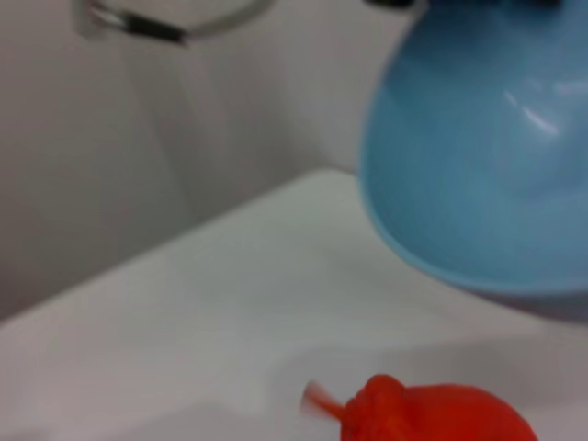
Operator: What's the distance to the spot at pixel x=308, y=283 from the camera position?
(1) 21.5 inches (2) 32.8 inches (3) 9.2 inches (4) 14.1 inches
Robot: (1) 21.5 inches
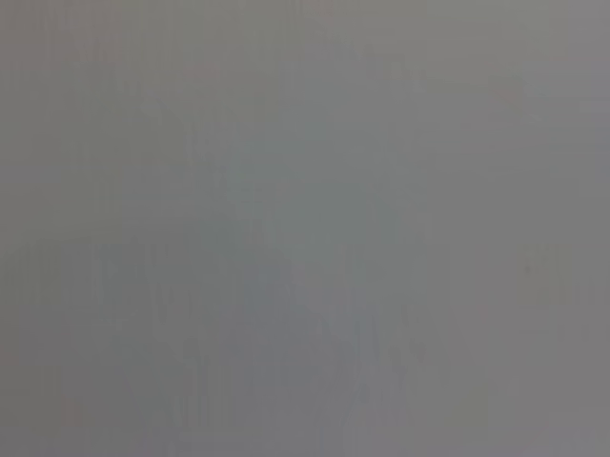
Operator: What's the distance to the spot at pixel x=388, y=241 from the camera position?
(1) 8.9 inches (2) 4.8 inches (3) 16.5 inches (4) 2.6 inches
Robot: (3) 16.5 inches
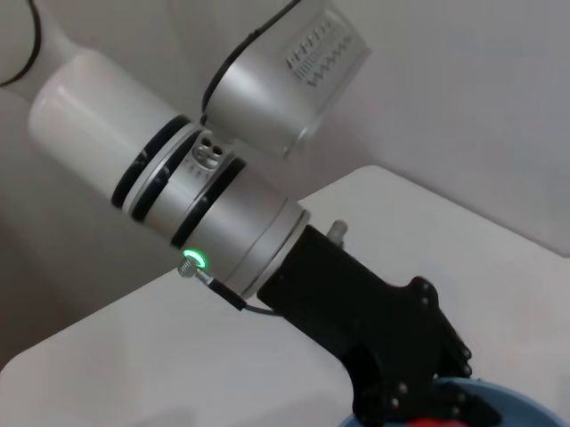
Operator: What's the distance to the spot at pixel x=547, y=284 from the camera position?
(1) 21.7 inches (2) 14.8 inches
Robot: (1) 21.7 inches
